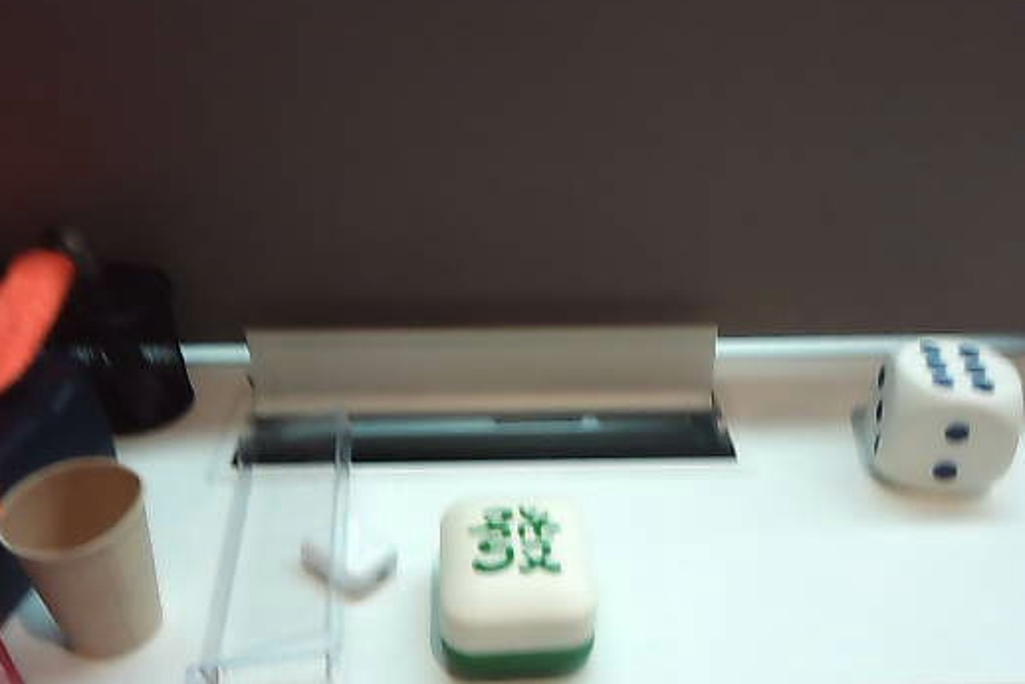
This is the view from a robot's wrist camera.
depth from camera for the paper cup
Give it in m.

0.507

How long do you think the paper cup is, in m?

0.111

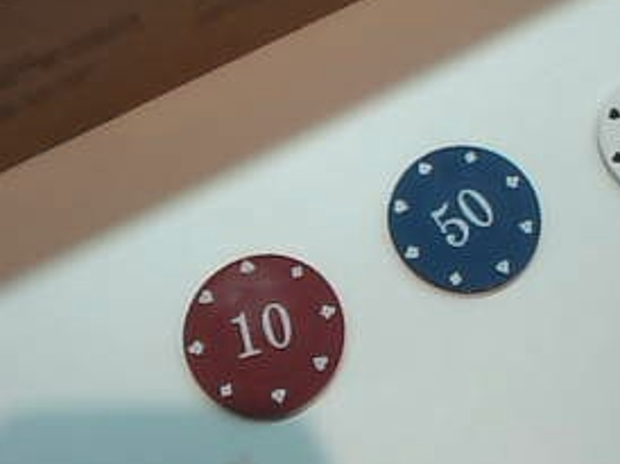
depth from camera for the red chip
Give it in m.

0.248

